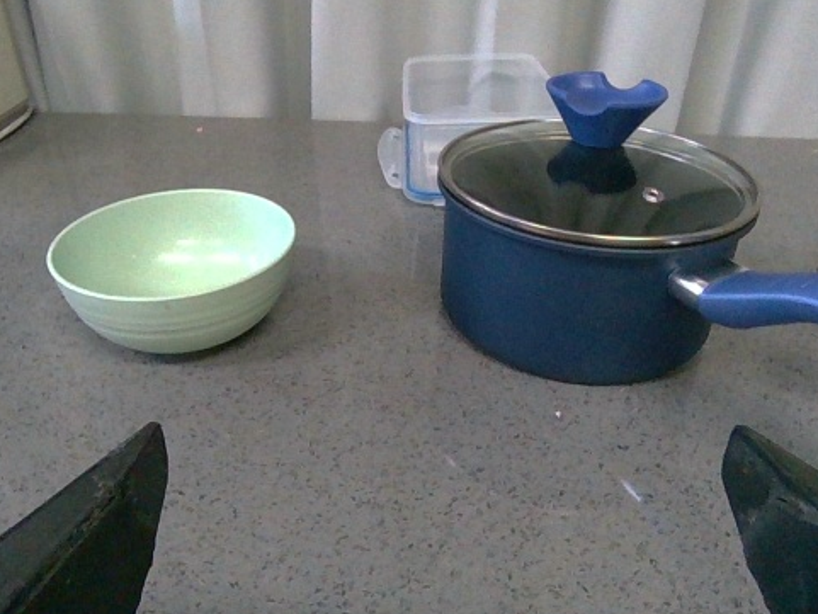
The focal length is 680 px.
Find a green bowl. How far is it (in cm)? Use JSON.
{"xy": [169, 272], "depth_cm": 43.0}
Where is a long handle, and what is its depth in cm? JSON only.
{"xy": [737, 298], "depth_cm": 28.2}
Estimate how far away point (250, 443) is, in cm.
31.6
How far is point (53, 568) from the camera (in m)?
0.070
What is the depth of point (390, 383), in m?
0.353
